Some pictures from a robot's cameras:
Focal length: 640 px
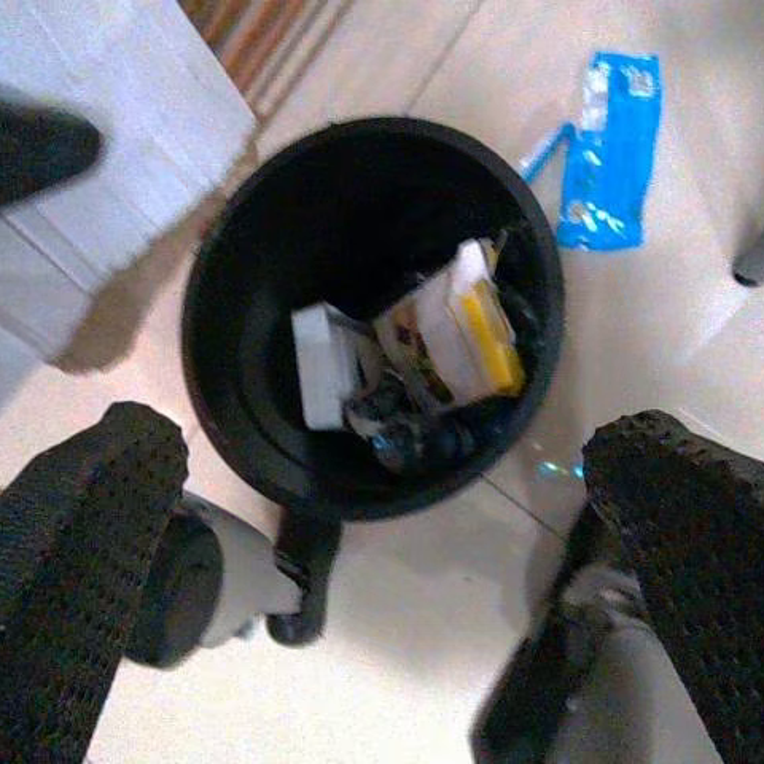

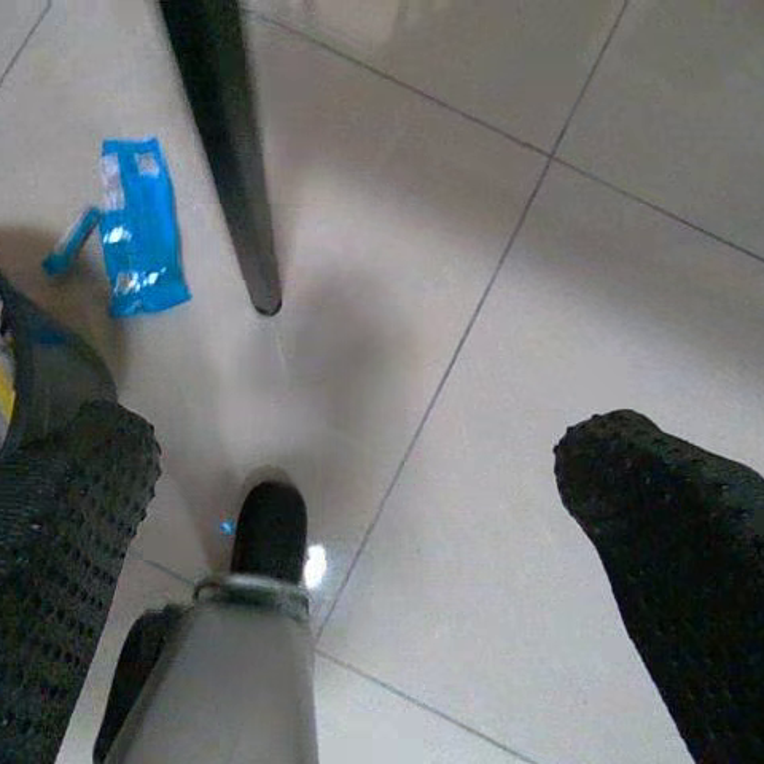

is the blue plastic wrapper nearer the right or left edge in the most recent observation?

Left.

